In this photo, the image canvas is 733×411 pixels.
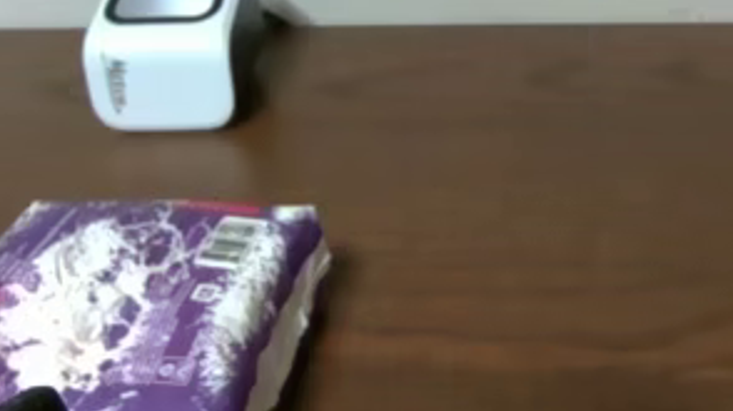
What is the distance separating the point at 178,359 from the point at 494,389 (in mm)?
117

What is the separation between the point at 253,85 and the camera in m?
0.54

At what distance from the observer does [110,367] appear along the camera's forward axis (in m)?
0.27

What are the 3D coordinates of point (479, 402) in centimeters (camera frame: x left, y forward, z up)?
(-4.3, 30.4, -7.3)

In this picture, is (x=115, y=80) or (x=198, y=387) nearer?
(x=198, y=387)

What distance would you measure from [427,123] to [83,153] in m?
0.20

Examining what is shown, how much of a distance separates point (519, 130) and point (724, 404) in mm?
209

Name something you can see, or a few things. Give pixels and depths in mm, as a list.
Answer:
- wooden table (719, 207): 379 mm

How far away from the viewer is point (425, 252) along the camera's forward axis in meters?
0.38

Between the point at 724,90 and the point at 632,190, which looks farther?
the point at 724,90

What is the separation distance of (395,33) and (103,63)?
207mm

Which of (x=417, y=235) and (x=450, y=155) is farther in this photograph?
(x=450, y=155)

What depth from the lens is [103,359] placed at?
0.27 metres

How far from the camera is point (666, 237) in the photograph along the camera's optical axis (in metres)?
0.36

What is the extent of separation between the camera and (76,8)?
0.63m

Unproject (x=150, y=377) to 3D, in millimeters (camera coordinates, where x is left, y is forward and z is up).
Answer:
(65, 263, -53)

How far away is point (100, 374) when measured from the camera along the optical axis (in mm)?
266

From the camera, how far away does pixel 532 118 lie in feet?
1.53
